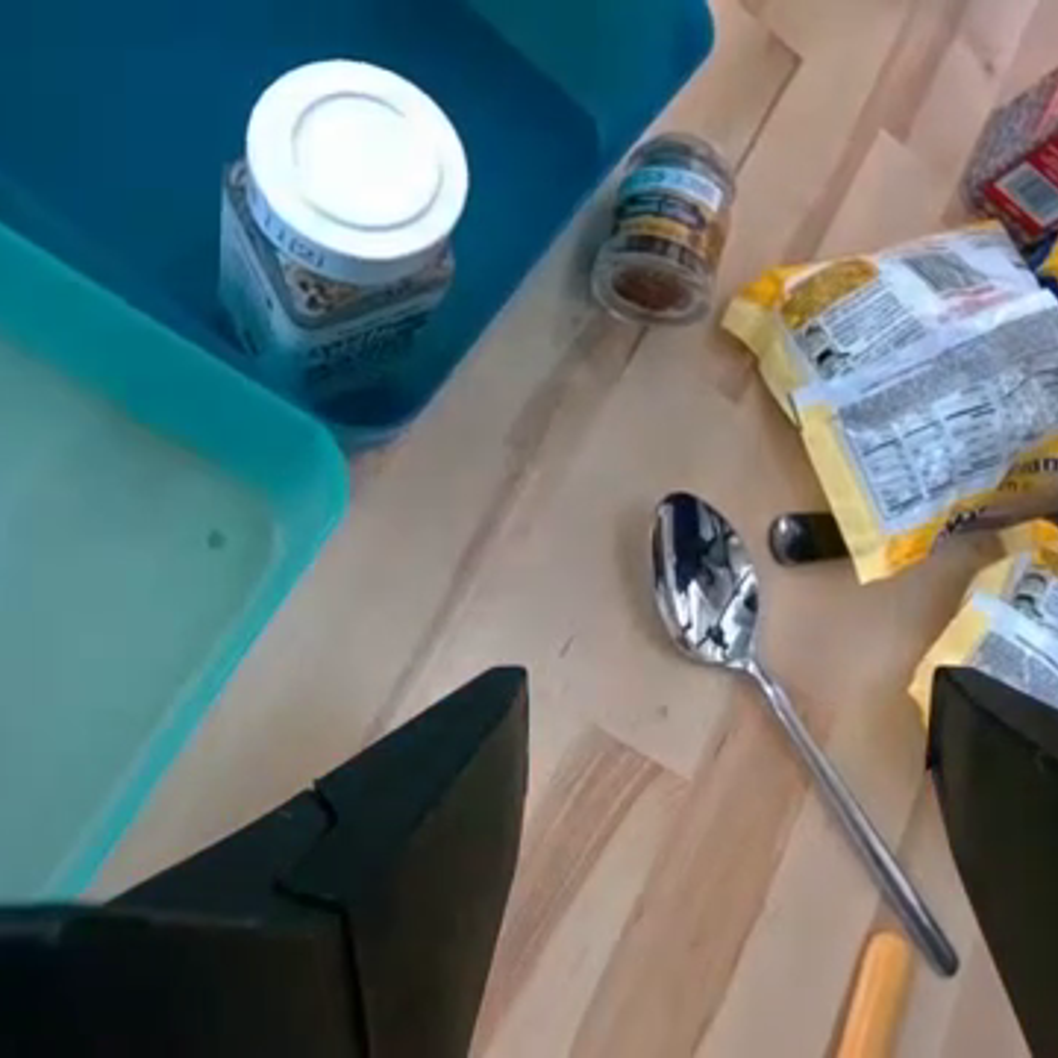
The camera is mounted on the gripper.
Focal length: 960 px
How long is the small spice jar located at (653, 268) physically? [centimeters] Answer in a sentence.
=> My estimate is 6.2 cm.
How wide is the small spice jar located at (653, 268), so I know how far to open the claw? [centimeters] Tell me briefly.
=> Around 3.7 cm across.
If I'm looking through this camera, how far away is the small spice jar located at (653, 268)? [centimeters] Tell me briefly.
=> 31.2 cm or so.
